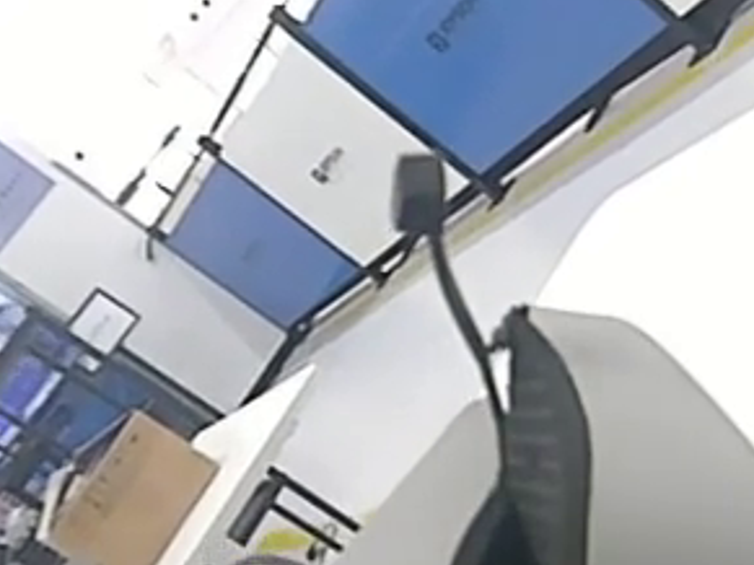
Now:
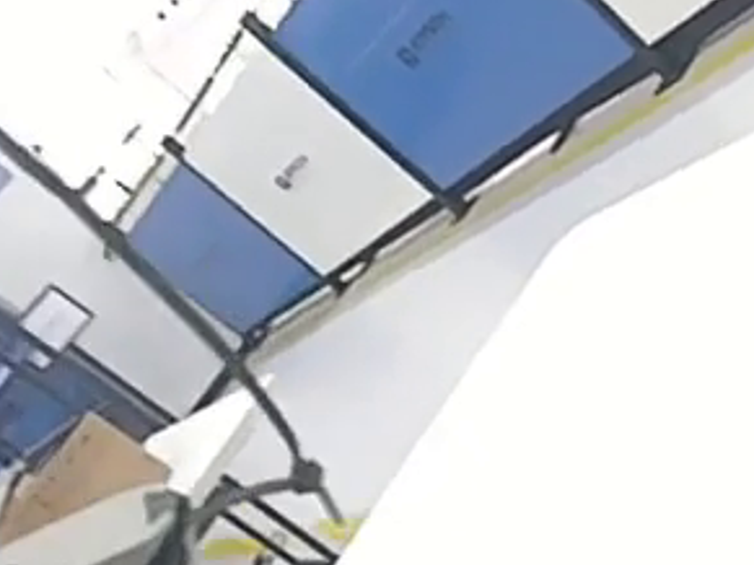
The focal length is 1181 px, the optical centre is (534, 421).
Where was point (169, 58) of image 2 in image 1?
[203, 58]
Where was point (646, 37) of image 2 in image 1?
[677, 8]
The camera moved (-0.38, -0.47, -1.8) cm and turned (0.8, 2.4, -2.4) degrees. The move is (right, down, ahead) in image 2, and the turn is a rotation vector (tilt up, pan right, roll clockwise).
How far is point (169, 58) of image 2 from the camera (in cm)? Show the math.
In image 1: (203, 58)
Lens distortion: small
Without the rotation = (203, 58) rotated by (-0.8, -2.4, 2.4) degrees = (166, 57)
Parallax in x = 166 - 169 = -3 px, too small to triangulate
Estimated depth ~ 548.7 cm
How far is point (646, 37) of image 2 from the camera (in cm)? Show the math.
In image 1: (677, 8)
Lens distortion: small
Without the rotation = (677, 8) rotated by (-0.8, -2.4, 2.4) degrees = (643, 33)
Parallax in y = 33 - 37 = -4 px, too small to triangulate
Estimated depth ~ 321.7 cm
